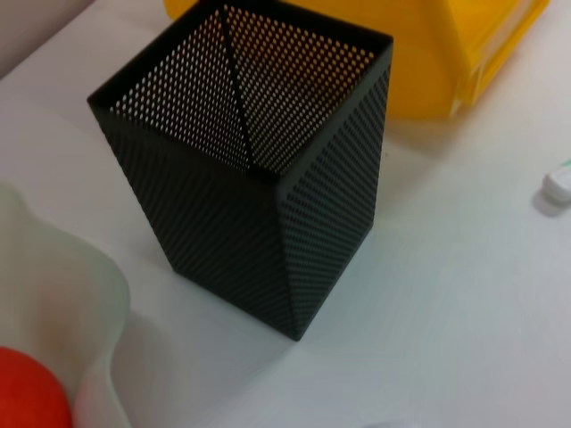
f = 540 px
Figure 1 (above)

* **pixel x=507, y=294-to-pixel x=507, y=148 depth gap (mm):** 46
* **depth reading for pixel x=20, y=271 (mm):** 216
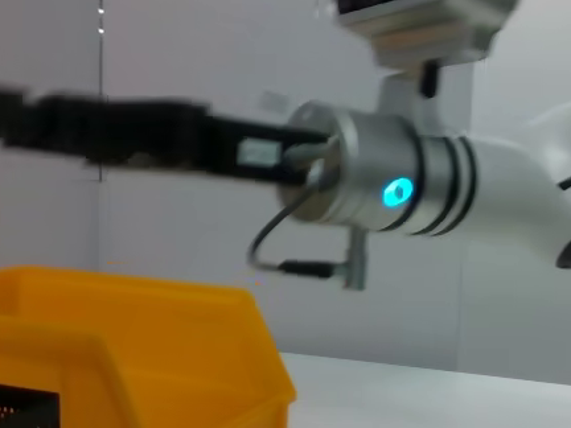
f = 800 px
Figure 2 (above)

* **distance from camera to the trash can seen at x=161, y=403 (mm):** 501
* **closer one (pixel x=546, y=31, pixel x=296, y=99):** pixel x=296, y=99
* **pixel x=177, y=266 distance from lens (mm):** 875
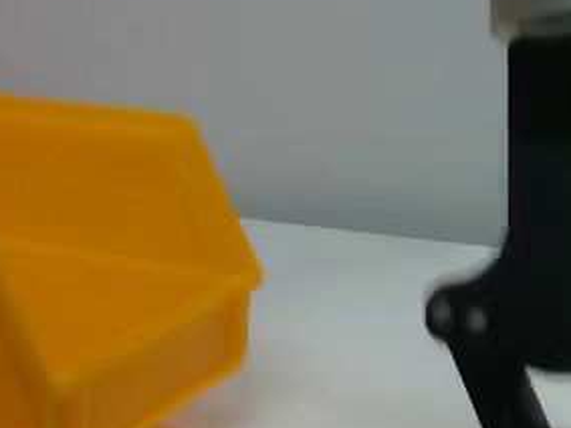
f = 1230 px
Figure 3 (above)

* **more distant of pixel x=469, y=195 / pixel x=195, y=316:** pixel x=469, y=195
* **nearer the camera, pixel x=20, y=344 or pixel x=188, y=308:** pixel x=20, y=344
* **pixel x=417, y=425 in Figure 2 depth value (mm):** 600
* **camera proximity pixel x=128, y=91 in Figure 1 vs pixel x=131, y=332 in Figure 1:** pixel x=128, y=91 in Figure 1
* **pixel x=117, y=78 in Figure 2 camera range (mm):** 881
